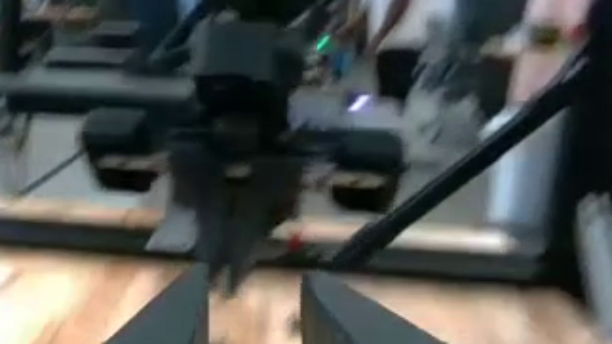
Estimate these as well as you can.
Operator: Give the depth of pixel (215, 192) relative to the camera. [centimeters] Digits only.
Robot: 33.9
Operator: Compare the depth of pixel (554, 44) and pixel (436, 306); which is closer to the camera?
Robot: pixel (436, 306)
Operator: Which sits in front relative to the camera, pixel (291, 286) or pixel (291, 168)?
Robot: pixel (291, 168)
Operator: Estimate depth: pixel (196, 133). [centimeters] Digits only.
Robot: 35.0
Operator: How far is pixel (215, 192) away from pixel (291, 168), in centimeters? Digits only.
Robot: 4.4
